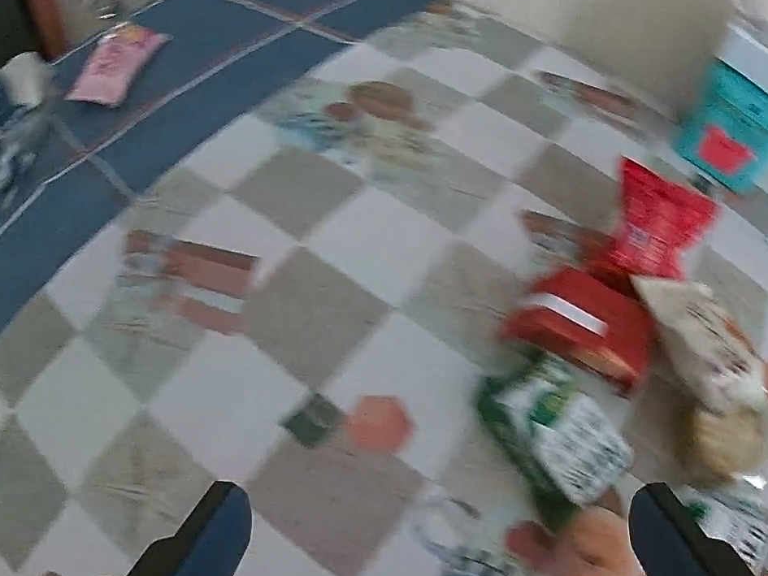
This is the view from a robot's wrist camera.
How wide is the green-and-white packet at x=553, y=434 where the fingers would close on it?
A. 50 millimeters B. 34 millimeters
A. 50 millimeters
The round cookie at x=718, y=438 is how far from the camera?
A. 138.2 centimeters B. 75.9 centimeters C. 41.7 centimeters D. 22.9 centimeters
D. 22.9 centimeters
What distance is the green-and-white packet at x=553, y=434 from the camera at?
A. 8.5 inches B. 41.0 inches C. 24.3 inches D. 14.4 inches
A. 8.5 inches
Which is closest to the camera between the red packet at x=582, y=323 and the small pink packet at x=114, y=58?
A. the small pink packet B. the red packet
B. the red packet
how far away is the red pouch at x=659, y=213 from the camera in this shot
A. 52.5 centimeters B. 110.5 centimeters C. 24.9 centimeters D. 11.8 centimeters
C. 24.9 centimeters
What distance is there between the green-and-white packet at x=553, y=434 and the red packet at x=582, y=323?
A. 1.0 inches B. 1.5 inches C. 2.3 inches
C. 2.3 inches
